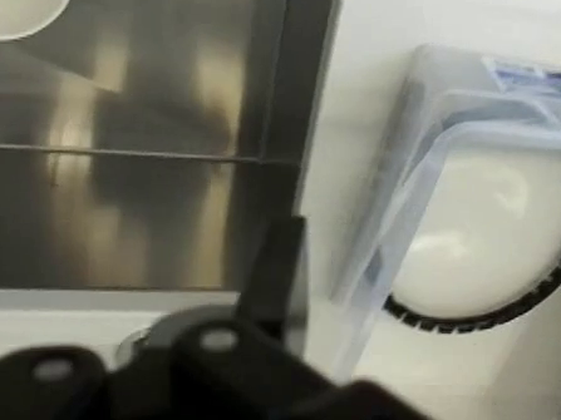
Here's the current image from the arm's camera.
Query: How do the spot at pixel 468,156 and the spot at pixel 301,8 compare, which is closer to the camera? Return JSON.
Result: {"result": "spot at pixel 468,156"}
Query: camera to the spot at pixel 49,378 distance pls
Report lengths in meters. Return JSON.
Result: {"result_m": 0.109}
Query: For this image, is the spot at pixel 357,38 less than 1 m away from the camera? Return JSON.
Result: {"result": true}
